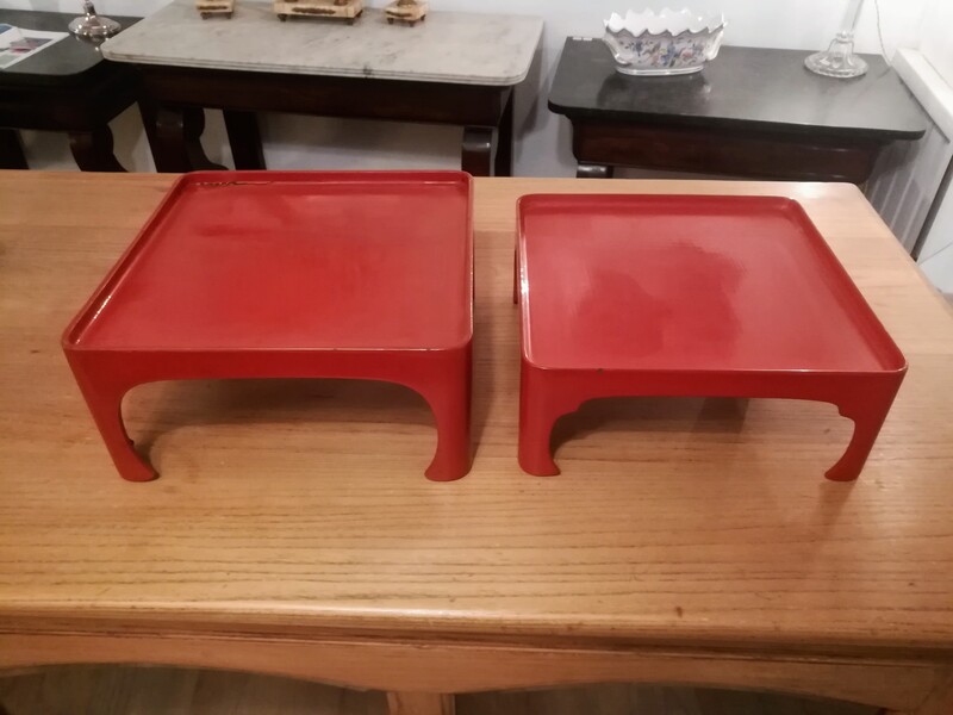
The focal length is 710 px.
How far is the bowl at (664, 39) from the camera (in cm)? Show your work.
Edges: (603, 36), (723, 36)
Actual size ≈ 28.1 cm
Size in the image = 723 - 603 = 120 px
Depth = focal length * actual size / size in the image = 710 * 28.1 / 120 = 166.3 cm
